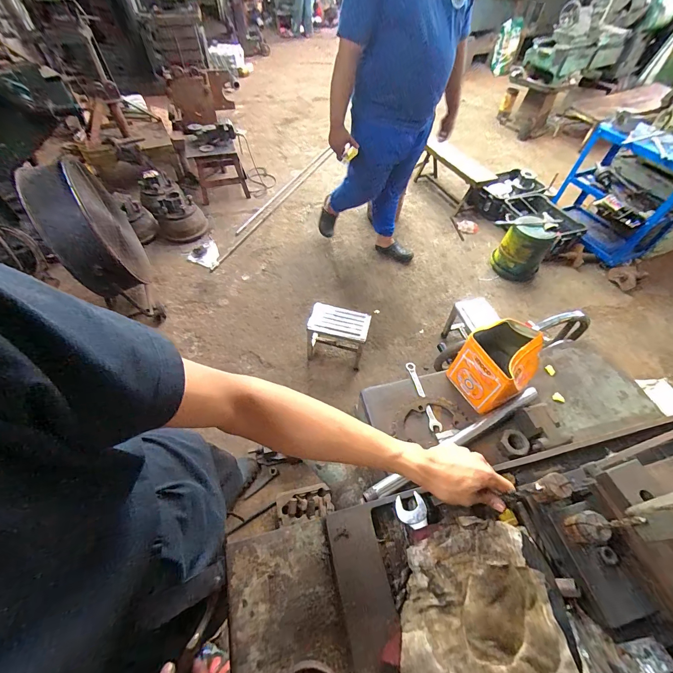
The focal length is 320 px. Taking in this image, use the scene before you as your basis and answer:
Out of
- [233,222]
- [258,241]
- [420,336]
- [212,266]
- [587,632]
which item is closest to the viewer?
[587,632]

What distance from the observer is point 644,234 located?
2103mm

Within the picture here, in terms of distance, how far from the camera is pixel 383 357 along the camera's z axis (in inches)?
68.47

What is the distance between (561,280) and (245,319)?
2.07 meters

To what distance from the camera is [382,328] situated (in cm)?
182.8

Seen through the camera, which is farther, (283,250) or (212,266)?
(283,250)

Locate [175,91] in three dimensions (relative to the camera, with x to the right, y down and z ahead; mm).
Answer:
(-1096, -1669, 2200)

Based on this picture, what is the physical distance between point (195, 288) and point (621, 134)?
9.013 feet

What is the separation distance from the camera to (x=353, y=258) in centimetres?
221.9

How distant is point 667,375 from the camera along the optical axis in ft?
5.49

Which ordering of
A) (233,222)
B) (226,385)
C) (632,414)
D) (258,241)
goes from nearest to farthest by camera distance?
(226,385) → (632,414) → (258,241) → (233,222)

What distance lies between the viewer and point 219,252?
2.11 metres

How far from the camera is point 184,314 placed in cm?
183.7

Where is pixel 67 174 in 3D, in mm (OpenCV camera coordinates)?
(-1063, -641, 1275)

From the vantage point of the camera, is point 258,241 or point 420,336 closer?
point 420,336

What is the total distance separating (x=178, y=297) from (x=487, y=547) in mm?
1955

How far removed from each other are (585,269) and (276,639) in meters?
2.66

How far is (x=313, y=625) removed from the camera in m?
0.40

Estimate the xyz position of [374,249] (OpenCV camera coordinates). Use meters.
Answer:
(0.263, -0.611, 2.264)

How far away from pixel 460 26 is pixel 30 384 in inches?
82.11

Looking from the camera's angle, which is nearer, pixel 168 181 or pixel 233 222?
pixel 168 181

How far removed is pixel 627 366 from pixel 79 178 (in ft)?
9.58

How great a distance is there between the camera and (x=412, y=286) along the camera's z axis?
2.05 meters
